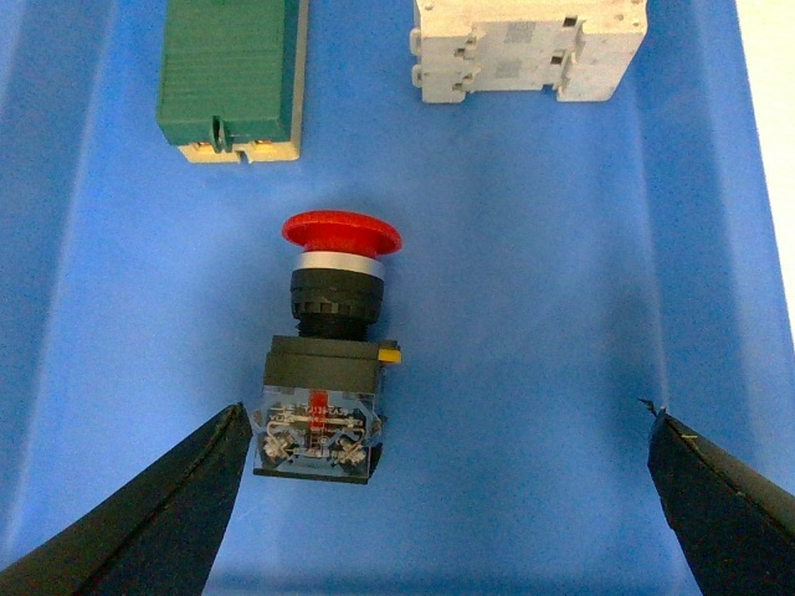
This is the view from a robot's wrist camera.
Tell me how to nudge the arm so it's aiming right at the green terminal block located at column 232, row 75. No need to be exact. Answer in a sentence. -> It needs 64 mm left and 54 mm up.
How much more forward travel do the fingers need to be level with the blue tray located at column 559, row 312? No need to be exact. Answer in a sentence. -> The blue tray located at column 559, row 312 is 72 mm ahead.
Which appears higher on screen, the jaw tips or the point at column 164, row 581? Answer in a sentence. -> The jaw tips are higher in the picture.
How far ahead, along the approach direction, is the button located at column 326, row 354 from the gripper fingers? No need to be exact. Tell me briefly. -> The button located at column 326, row 354: 38 mm.
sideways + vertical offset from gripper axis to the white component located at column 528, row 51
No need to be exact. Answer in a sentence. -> You'd go 37 mm right and 60 mm up.
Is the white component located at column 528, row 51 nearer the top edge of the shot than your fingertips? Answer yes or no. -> Yes.
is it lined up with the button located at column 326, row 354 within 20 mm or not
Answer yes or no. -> No
